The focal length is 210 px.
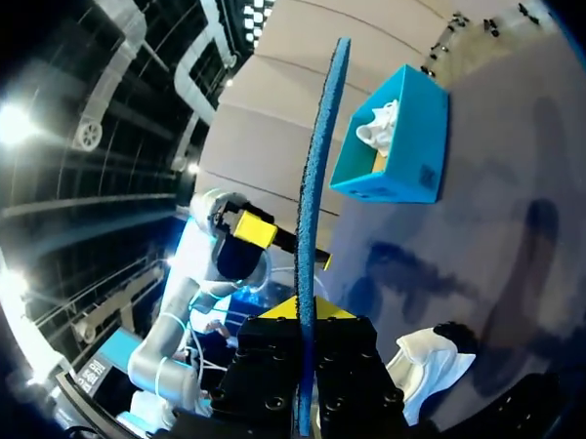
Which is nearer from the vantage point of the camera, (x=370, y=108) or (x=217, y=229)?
(x=217, y=229)

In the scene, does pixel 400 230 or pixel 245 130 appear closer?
pixel 400 230

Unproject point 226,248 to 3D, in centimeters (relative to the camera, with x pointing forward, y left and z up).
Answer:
(27.7, 9.5, -4.0)

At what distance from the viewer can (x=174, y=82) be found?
337.2 centimetres

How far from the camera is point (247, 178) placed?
1.857 meters

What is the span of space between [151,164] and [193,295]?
520.0 centimetres

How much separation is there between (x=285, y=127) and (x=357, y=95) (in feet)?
2.945

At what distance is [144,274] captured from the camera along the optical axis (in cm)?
488.4

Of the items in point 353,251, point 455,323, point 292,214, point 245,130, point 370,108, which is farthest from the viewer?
point 292,214

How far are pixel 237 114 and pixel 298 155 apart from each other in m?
0.683

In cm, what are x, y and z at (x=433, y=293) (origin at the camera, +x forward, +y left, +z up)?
(28.2, -24.4, -13.0)

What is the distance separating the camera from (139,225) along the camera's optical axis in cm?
429.6

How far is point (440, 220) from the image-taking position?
1.042 ft

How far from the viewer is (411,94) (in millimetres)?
318

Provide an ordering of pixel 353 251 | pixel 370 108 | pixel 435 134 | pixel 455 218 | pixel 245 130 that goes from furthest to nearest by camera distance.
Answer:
pixel 245 130
pixel 353 251
pixel 370 108
pixel 435 134
pixel 455 218

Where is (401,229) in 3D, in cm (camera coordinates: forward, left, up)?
(44.0, -25.8, -2.4)

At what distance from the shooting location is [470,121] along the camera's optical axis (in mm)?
263

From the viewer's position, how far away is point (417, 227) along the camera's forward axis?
38.5 centimetres

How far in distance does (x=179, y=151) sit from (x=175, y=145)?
0.722 feet

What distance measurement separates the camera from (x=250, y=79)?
1.641 metres

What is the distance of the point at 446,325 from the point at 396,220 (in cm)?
31.5

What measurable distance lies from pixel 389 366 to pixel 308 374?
9.44 inches
